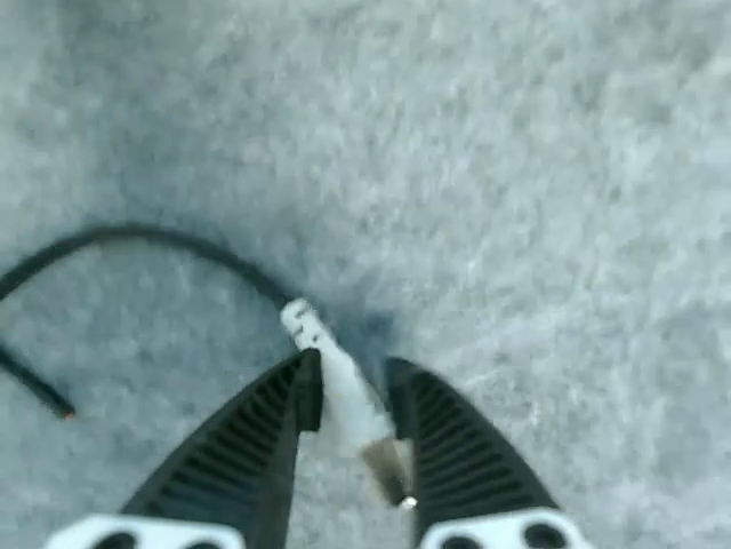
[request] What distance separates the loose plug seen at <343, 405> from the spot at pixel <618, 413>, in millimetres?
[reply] 62 mm
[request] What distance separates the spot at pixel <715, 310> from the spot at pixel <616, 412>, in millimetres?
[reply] 30 mm
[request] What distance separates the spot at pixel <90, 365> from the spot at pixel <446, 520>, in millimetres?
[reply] 107 mm
